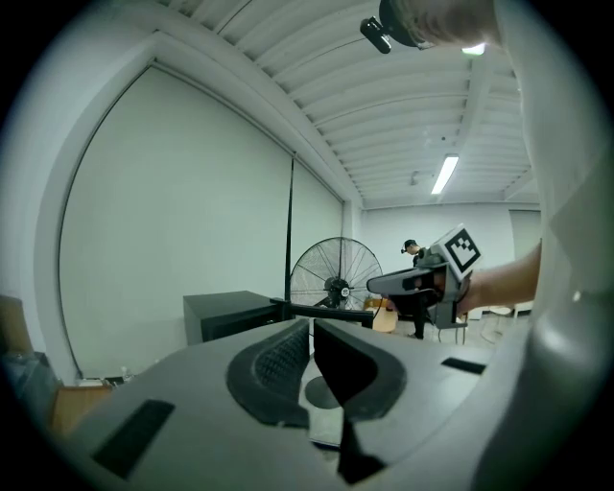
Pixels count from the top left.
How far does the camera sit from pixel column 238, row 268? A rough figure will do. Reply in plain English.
109 cm.
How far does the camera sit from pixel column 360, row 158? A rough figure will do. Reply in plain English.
217 cm.
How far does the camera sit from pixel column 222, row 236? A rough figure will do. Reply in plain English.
99 cm.
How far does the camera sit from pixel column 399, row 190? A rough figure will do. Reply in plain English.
302 cm.
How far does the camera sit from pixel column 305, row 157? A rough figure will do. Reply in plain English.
183 cm.
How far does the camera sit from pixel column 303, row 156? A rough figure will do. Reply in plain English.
181 cm.
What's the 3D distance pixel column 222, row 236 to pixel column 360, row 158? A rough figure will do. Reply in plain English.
Around 241 cm.
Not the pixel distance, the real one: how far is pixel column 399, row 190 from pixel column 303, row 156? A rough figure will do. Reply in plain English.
Straight line: 257 cm.
